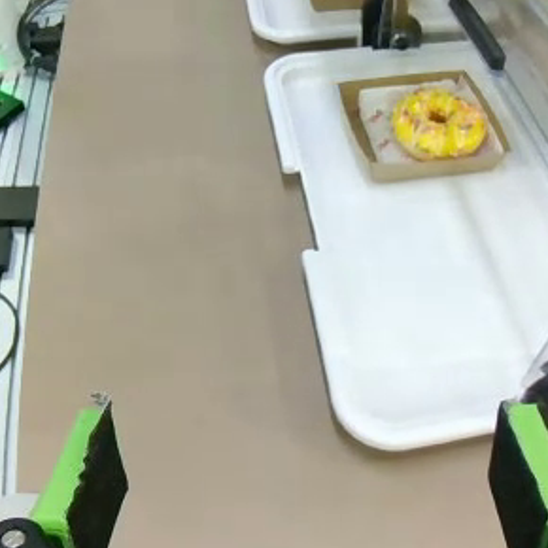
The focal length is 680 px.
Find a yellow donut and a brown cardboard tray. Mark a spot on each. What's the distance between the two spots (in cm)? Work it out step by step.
Yellow donut: at (439, 125), depth ≈ 64.9 cm
Brown cardboard tray: at (488, 157), depth ≈ 62.9 cm
Offset in the image plane ≈ 5.4 cm
Depth offset = 64.9 − 62.9 = 2.0 cm
Total distance = √(offset in the image plane² + depth offset²) = √(5.4² + 2.0²) = 5.8 cm
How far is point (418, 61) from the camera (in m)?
0.739
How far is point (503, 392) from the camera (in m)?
0.487
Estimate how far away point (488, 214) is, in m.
0.606
